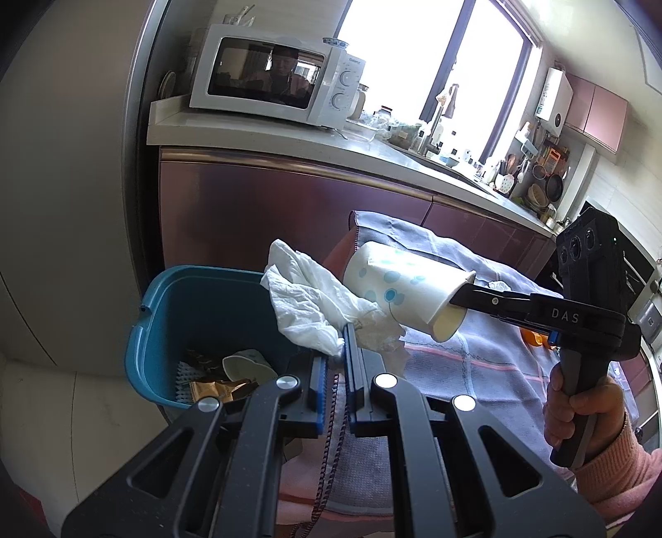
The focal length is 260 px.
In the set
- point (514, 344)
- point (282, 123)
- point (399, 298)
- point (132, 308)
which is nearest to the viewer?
point (399, 298)

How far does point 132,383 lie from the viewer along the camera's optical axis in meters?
0.153

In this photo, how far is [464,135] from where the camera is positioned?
4.607 ft

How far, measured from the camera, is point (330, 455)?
138mm

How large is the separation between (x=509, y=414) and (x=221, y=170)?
1.981ft

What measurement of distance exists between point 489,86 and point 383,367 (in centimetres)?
199.1

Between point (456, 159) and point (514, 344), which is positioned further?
point (456, 159)

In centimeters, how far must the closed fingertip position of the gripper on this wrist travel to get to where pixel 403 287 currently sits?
4.7

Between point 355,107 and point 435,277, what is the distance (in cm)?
92.7

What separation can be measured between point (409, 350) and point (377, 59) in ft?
4.337

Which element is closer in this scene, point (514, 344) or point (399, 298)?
point (399, 298)

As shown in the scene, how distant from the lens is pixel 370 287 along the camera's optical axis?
0.509 ft

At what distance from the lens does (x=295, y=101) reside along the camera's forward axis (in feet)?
1.861

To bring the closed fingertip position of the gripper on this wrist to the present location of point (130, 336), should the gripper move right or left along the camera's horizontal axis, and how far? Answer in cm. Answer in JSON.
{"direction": "left", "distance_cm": 20.2}

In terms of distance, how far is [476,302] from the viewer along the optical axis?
0.544ft

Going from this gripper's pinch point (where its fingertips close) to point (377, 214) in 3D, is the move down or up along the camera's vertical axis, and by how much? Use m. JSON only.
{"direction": "up", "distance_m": 0.131}

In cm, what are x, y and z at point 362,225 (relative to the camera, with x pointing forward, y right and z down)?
(39.3, 4.4, -6.5)

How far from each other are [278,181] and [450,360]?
18.18 inches

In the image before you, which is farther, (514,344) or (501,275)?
(501,275)

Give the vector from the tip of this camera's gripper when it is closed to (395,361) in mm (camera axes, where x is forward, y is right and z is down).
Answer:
(7, 36, 20)

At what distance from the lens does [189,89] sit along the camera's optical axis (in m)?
0.482

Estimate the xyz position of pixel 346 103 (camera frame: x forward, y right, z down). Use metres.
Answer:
(0.629, 0.035, -0.475)

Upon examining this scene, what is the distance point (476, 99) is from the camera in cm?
123.3

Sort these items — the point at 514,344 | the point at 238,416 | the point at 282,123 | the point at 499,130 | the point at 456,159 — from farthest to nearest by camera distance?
the point at 499,130 → the point at 456,159 → the point at 282,123 → the point at 514,344 → the point at 238,416

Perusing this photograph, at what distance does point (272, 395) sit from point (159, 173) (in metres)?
0.519

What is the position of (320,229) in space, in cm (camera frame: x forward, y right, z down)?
(63.4, -3.4, -9.5)

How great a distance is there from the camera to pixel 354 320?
12.5 centimetres
